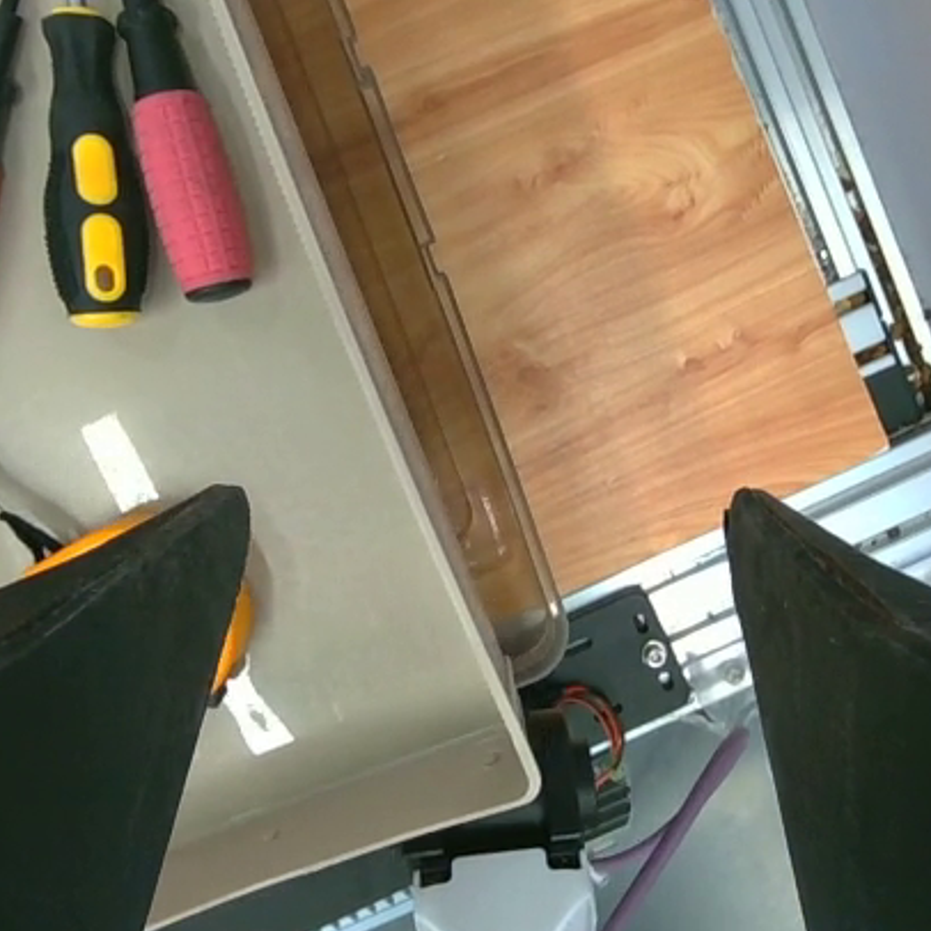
<question>Seen from the wrist camera, should the robot steer its gripper left or right to approach the black-and-yellow handle seen at (x=99, y=235)?</question>
<answer>left</answer>
<question>Suppose a robot drags the black-and-yellow handle seen at (x=99, y=235) a little to the left. Relative to the image, is that toward the centre or away from the centre?</question>
<answer>away from the centre</answer>
<question>When laying out callouts, which side of the pink handle seen at (x=180, y=147), right or left, is nearer the gripper?</question>
<answer>right</answer>
<question>To grab the pink handle seen at (x=180, y=147), should the gripper move toward the right or left side of the image?</question>
<answer>left</answer>
